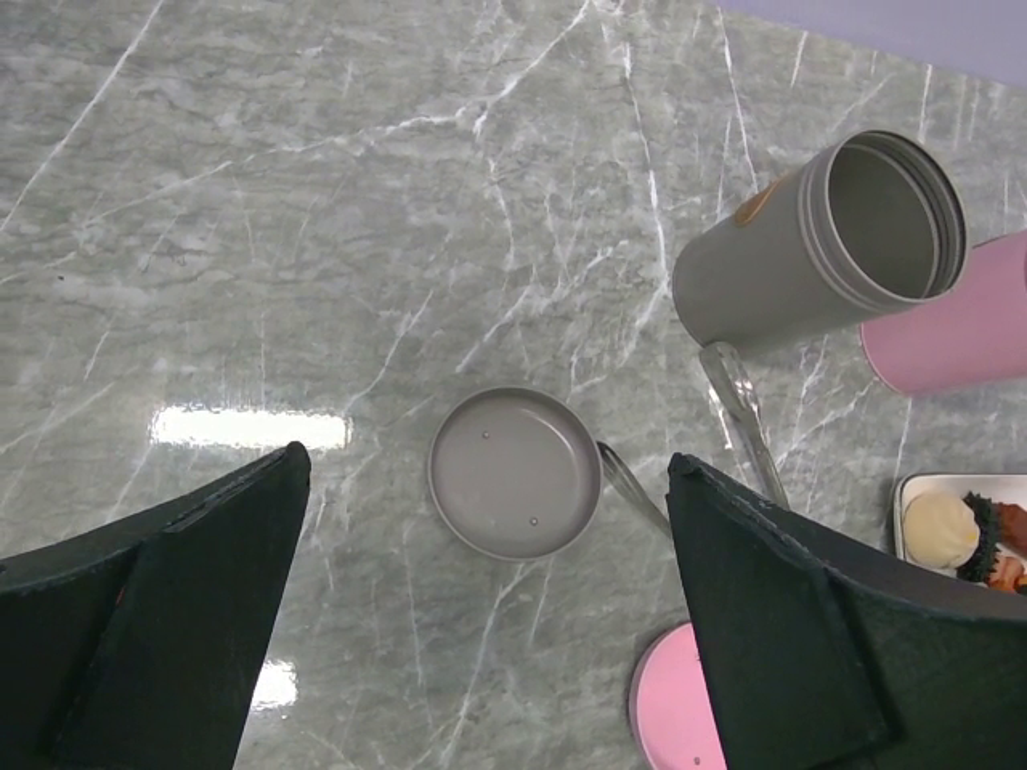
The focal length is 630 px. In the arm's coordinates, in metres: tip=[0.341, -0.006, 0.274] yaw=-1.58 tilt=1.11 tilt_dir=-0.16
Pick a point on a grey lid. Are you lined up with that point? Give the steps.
Grey lid: pixel (515, 469)
Where the gripper would land if it went straight down: (376, 498)
Offset right in the image ≈ 0.089 m
Offset up in the image ≈ 0.022 m
Image right, in the arm's axes = (cos(yaw), sin(yaw)) = (cos(-1.58), sin(-1.58)) = (-0.009, -1.000)
Image up, in the arm's axes = (-sin(yaw), cos(yaw)) = (1.000, -0.009)
Move = offset right × image right + offset up × image up = 0.089 × (-0.009, -1.000) + 0.022 × (1.000, -0.009) = (0.021, -0.089) m
New position = tip + move = (0.341, -0.006) + (0.021, -0.089) = (0.362, -0.095) m
Distance to move = √(0.021² + (-0.089)²) = 0.091 m
Lined up (within 0.02 m)? 0.091 ≥ 0.02, so no
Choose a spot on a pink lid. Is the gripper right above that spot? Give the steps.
Pink lid: pixel (671, 714)
Where the gripper would land if it went straight down: (376, 498)
Offset right in the image ≈ 0.201 m
Offset up in the image ≈ -0.138 m
Image right, in the arm's axes = (cos(yaw), sin(yaw)) = (cos(-1.58), sin(-1.58)) = (-0.009, -1.000)
Image up, in the arm's axes = (-sin(yaw), cos(yaw)) = (1.000, -0.009)
Move = offset right × image right + offset up × image up = 0.201 × (-0.009, -1.000) + (-0.138) × (1.000, -0.009) = (-0.140, -0.200) m
New position = tip + move = (0.341, -0.006) + (-0.140, -0.200) = (0.201, -0.206) m
Distance to move = √((-0.140)² + (-0.200)²) = 0.244 m
Lined up (within 0.02 m)? 0.244 ≥ 0.02, so no
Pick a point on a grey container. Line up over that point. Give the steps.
Grey container: pixel (840, 268)
Where the gripper would land if it went straight down: (376, 498)
Offset right in the image ≈ 0.227 m
Offset up in the image ≈ 0.125 m
Image right, in the arm's axes = (cos(yaw), sin(yaw)) = (cos(-1.58), sin(-1.58)) = (-0.009, -1.000)
Image up, in the arm's axes = (-sin(yaw), cos(yaw)) = (1.000, -0.009)
Move = offset right × image right + offset up × image up = 0.227 × (-0.009, -1.000) + 0.125 × (1.000, -0.009) = (0.123, -0.228) m
New position = tip + move = (0.341, -0.006) + (0.123, -0.228) = (0.464, -0.234) m
Distance to move = √(0.123² + (-0.228)²) = 0.259 m
Lined up before the move (within 0.02 m)? 0.259 ≥ 0.02, so no
